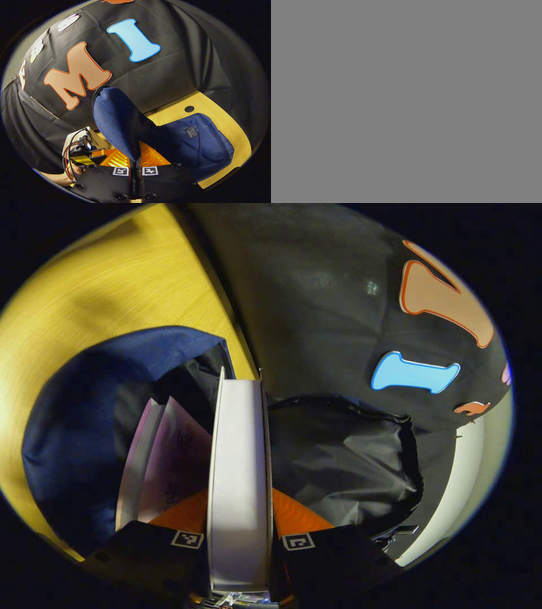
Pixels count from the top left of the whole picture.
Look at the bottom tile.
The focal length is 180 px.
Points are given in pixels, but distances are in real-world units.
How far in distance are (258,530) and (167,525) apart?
0.171ft

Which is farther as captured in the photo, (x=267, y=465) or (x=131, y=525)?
(x=267, y=465)

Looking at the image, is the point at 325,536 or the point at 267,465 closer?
the point at 325,536

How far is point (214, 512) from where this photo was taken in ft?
0.274

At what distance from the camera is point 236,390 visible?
0.472 ft

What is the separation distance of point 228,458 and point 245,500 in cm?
3.2

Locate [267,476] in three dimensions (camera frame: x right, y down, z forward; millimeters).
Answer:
(-1, 49, 104)

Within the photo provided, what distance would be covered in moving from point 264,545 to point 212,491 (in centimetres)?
4.9

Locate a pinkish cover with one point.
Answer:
[171, 468]

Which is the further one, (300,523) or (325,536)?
(300,523)

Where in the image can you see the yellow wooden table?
(108, 288)

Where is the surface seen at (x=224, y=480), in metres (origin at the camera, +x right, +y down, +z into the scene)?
(-0.027, 0.052, 0.098)

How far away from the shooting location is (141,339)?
0.325 feet

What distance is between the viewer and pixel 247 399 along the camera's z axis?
14.1cm

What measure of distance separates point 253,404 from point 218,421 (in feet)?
0.101

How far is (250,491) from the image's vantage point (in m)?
0.097

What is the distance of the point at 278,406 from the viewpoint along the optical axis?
22.0 centimetres

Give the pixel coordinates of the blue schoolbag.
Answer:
(77, 428)

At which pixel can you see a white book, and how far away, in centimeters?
(239,473), 10.3 centimeters

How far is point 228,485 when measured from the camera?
0.318 feet

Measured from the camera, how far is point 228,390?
0.143m
